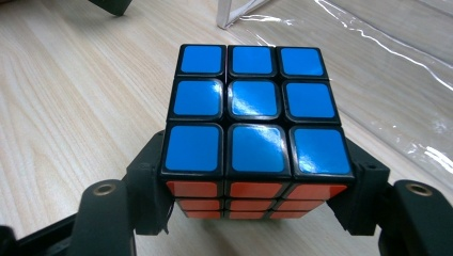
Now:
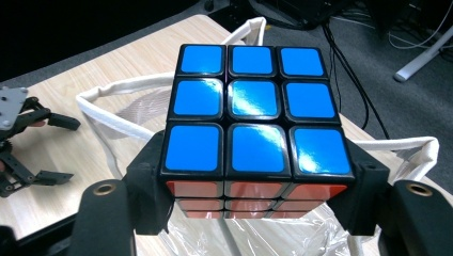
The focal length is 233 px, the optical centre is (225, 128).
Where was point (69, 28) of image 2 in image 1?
out of view
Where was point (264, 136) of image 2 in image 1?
moved
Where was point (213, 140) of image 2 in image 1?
moved
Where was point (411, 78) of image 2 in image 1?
out of view
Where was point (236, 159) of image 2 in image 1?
moved
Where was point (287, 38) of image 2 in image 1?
out of view
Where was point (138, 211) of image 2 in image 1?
on the gripper
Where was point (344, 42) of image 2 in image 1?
out of view
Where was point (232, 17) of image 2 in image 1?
out of view
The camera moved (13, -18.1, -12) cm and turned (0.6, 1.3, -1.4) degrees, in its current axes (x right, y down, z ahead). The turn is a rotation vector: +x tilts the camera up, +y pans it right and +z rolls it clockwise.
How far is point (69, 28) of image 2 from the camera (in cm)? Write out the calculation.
Match in image 1: out of view, so can't triangulate
Estimated depth ≈ 128.5 cm
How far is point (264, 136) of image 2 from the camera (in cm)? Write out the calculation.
Match in image 1: it moved, so can't triangulate
Estimated depth ≈ 7.3 cm
